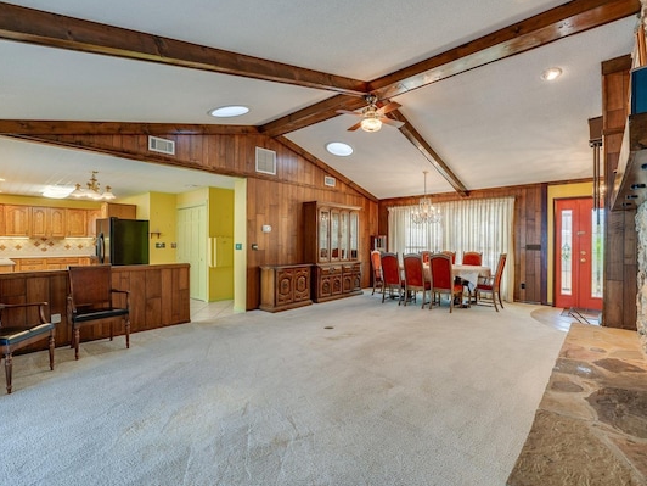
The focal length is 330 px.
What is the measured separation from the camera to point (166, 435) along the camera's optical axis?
2.06 meters

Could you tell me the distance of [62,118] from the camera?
12.0 feet

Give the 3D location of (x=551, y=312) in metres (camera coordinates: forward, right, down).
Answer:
(5.91, 4.00, 1.22)

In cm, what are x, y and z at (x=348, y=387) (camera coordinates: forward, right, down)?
(277, 21, 121)

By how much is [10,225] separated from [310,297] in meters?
6.70

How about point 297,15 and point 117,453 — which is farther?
point 297,15

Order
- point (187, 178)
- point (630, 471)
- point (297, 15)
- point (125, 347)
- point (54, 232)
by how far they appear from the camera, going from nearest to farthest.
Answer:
point (630, 471), point (297, 15), point (125, 347), point (187, 178), point (54, 232)

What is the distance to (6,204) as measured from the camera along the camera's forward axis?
23.2ft

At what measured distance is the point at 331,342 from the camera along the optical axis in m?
4.00

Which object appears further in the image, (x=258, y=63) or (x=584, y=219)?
(x=584, y=219)

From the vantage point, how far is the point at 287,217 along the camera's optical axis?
6.64 meters

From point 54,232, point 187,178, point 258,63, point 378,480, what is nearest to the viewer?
point 378,480

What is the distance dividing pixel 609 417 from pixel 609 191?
1869 millimetres

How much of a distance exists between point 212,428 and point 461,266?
5672 millimetres

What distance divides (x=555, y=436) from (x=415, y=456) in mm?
719

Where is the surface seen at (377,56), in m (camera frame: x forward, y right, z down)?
(3.41, 0.54, -1.88)

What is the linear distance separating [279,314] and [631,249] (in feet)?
14.7

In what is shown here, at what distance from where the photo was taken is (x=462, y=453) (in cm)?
192

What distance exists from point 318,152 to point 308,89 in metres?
2.78

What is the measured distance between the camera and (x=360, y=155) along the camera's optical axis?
660 centimetres

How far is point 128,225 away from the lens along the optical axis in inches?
217

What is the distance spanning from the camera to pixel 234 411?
2.37 meters
